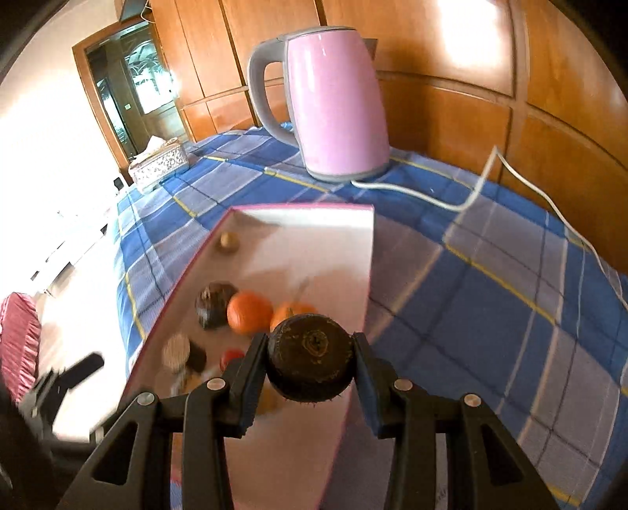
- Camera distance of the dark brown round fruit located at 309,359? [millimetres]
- about 96mm
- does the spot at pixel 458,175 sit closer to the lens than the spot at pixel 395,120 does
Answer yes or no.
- yes
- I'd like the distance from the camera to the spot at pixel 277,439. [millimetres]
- about 146mm
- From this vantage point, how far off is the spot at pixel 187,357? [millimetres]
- about 173mm
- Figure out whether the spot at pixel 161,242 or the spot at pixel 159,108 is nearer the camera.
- the spot at pixel 161,242
